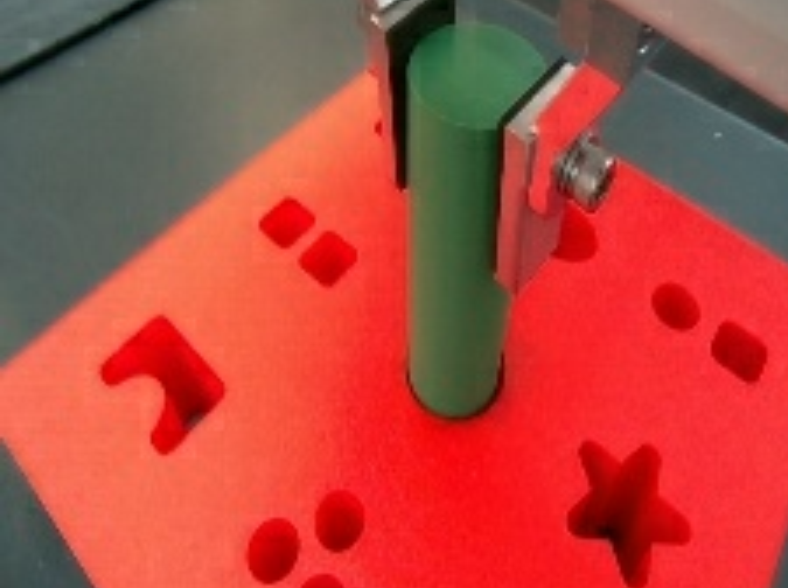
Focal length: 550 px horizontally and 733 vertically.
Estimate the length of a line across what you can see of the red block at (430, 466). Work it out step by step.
Actual span ≈ 24.8 cm
Edge pixels: (38, 343), (770, 573)
Apparent span = √((770 − 38)² + (573 − 343)²) = 767 px
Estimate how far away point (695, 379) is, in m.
0.192
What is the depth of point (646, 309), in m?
0.207
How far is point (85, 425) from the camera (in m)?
0.178
